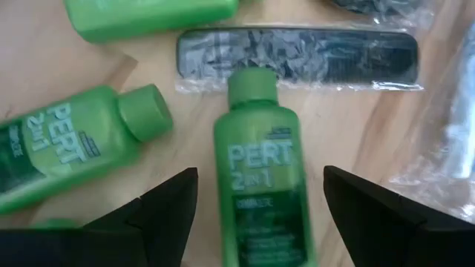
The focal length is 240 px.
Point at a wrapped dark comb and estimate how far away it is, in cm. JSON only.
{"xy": [297, 59], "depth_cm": 13.1}
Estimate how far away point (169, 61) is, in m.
0.134
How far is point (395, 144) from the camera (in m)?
0.128
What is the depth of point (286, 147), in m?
0.090
